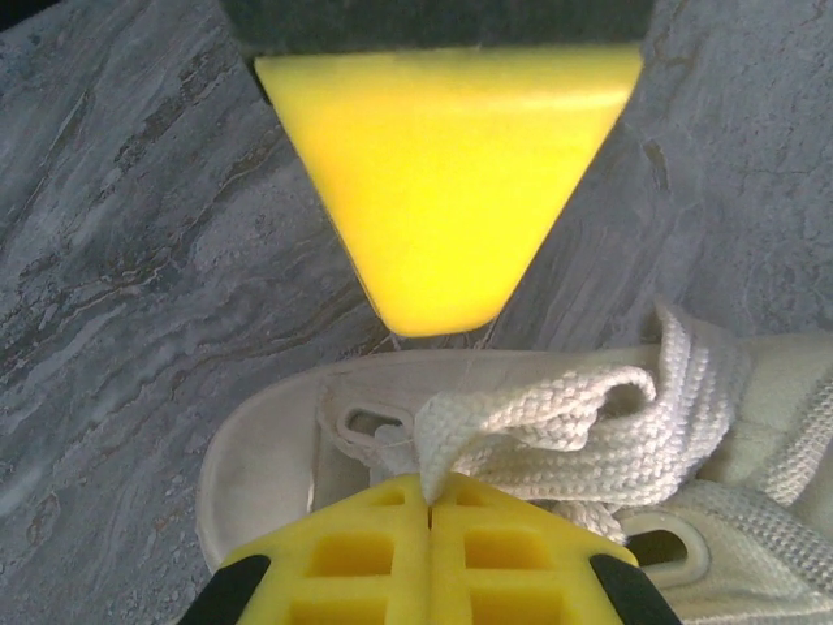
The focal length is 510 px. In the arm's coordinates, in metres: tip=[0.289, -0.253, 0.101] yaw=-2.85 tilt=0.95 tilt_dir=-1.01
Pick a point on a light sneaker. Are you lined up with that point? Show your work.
Light sneaker: pixel (681, 448)
Spot straight below the gripper: (522, 530)
Gap right in the picture ≈ 0.043 m
Gap up in the picture ≈ 0.007 m
Picture right, in the arm's axes = (cos(yaw), sin(yaw)) = (cos(-2.85), sin(-2.85)) = (-0.958, -0.287)
Picture up, in the arm's axes = (-sin(yaw), cos(yaw)) = (0.287, -0.958)
Move = gap right · picture right + gap up · picture up = 0.043 · (-0.958, -0.287) + 0.007 · (0.287, -0.958) = (-0.039, -0.019) m
Target = tip + move = (0.289, -0.253) + (-0.039, -0.019) = (0.250, -0.272) m
Distance to move = √((-0.039)² + (-0.019)²) = 0.043 m
Lined up (within 0.02 m)? 0.043 ≥ 0.02, so no
